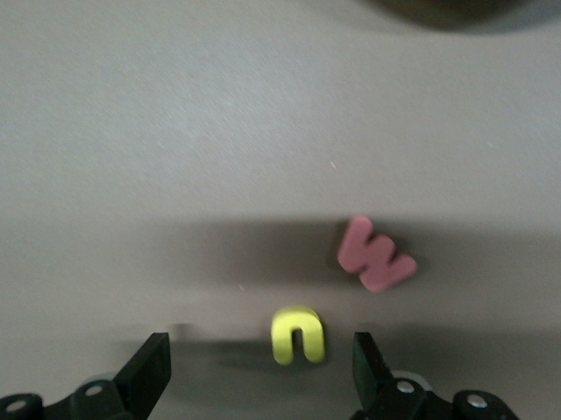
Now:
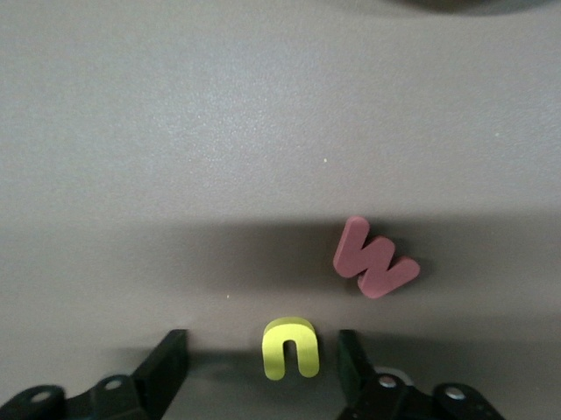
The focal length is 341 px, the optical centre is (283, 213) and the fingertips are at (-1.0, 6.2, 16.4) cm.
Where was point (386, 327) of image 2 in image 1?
[385, 318]
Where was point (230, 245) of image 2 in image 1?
[244, 240]
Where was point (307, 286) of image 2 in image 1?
[313, 279]
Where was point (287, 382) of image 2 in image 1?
[294, 366]
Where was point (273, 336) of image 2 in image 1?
[281, 324]
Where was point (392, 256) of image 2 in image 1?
[392, 254]
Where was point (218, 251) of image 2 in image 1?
[232, 246]
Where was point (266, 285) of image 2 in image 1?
[277, 278]
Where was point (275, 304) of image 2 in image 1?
[284, 295]
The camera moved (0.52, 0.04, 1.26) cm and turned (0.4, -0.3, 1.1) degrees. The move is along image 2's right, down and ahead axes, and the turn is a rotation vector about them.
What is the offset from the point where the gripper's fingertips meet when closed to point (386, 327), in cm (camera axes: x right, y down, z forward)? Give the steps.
In image 1: (385, 318)
Lens distortion: small
With the camera's turn undone = (385, 318) rotated by (-0.4, 0.3, -1.1) degrees = (389, 319)
Parallax in y = 319 - 327 = -8 px, too small to triangulate
Depth ≈ 14.8 cm
Right of the camera = (x - centre x) × depth / focal length = (386 - 283) × 14.8 / 341 = 4.5 cm
Down from the camera = (y - centre y) × depth / focal length = (327 - 213) × 14.8 / 341 = 4.9 cm
Offset = (right, down, depth) - fingertips = (4.5, 4.9, 14.8) - (-1.0, 6.2, 16.4) = (5.5, -1.3, -1.6) cm
Between the fingers? no
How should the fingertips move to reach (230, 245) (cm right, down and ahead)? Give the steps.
In image 1: (244, 240)
Lens distortion: small
With the camera's turn undone = (244, 240) rotated by (-0.4, 0.3, -1.1) degrees = (246, 243)
Parallax in x = 246 - 230 = 16 px
Pixels from centre = 246 - 283 = -37 px
Depth = (focal length × move right - pixels from centre × move ahead) / parallax = (341 × 0.52 - (-37) × 1.26) / 16 = (177.32 - (-46.62)) / 16 = 223.94 / 16 = 14.0 cm
Right of the camera = (x - centre x) × depth / focal length = (230 - 283) × 14.0 / 341 = -2.2 cm
Down from the camera = (y - centre y) × depth / focal length = (245 - 213) × 14.0 / 341 = 1.3 cm
Offset = (right, down, depth) - fingertips = (-2.2, 1.3, 14.0) - (-1.0, 6.2, 16.4) = (-1.2, -4.9, -2.4) cm
Between the fingers? no
